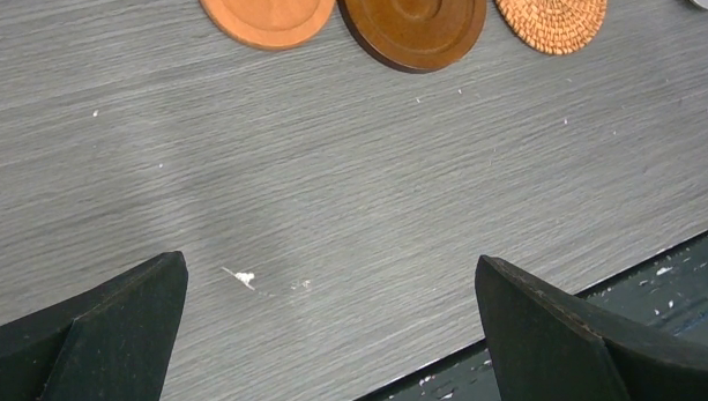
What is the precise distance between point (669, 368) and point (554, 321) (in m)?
0.031

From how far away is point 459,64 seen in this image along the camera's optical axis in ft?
1.183

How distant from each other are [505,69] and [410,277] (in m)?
0.171

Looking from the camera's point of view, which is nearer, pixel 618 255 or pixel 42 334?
pixel 42 334

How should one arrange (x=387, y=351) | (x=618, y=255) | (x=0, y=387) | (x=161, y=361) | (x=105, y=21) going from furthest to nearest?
(x=618, y=255)
(x=387, y=351)
(x=105, y=21)
(x=161, y=361)
(x=0, y=387)

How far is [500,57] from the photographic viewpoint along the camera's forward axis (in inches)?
14.70

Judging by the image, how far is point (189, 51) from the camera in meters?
0.297

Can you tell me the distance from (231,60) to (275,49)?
0.093 ft

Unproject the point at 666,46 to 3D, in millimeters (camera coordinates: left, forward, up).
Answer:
(-269, 433, 132)

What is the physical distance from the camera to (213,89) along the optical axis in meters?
0.300

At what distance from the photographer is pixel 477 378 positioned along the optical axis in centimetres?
35.5

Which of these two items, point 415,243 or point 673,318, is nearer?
point 415,243

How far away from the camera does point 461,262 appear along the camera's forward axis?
35.5 cm

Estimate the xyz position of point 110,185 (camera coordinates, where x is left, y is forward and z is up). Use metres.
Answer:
(0.139, 0.279, 0.008)

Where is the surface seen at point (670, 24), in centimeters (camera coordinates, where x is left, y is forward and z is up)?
(-27.3, 43.5, 15.2)

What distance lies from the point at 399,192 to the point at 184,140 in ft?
0.469

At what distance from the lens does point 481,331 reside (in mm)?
358

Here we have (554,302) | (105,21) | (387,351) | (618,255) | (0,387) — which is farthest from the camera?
(618,255)

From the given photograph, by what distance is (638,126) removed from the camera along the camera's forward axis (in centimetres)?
41.8

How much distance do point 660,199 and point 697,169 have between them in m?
0.052

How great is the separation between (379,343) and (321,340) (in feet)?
0.132

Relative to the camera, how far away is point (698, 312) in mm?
430

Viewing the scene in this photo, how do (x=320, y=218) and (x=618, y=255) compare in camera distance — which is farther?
(x=618, y=255)
